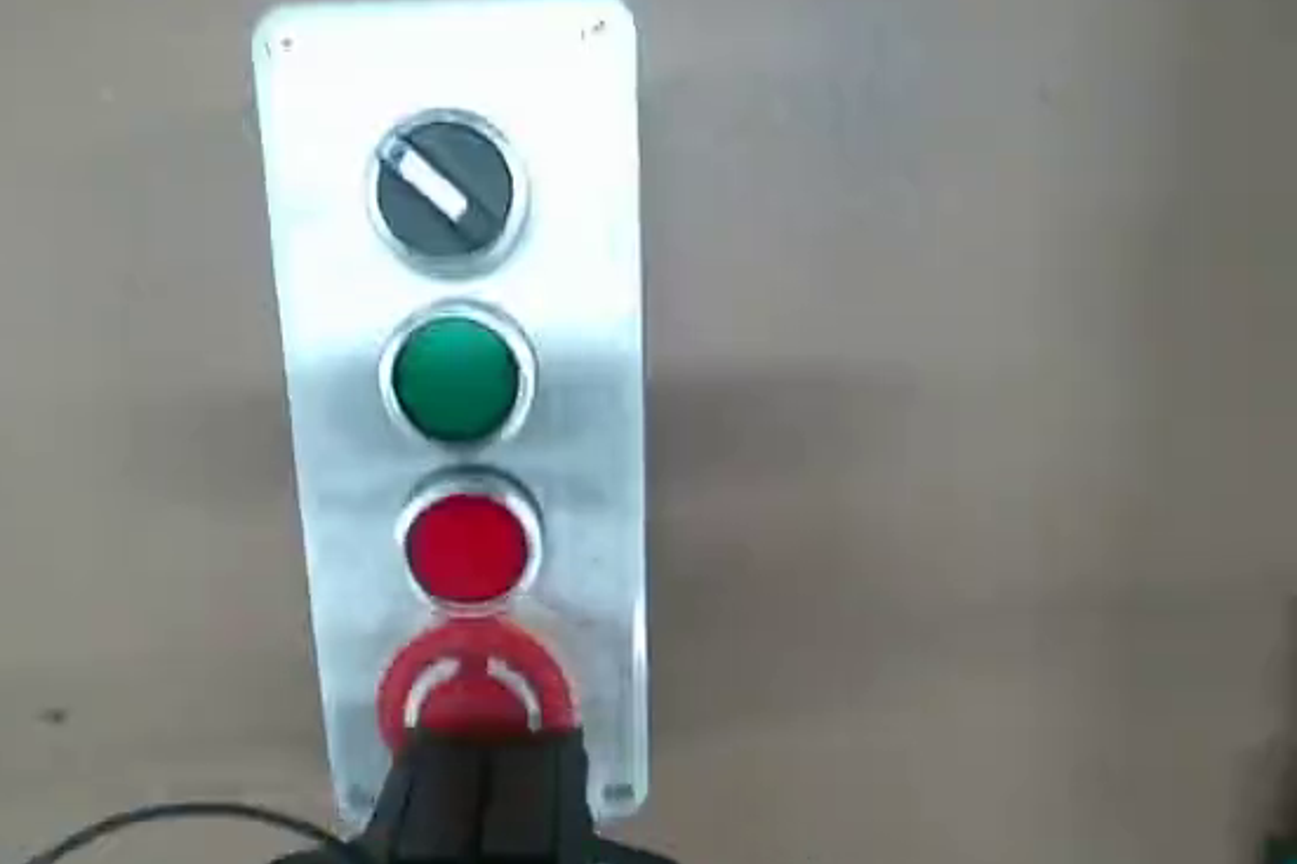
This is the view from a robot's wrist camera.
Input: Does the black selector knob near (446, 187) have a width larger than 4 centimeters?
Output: no
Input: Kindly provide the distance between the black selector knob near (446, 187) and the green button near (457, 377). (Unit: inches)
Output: 1.3 inches
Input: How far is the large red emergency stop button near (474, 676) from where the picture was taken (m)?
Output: 0.173 meters
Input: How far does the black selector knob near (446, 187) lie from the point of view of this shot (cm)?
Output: 15.9 centimeters
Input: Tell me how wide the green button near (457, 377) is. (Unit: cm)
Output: 2.4 centimeters
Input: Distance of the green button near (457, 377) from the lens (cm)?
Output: 17.0 centimeters
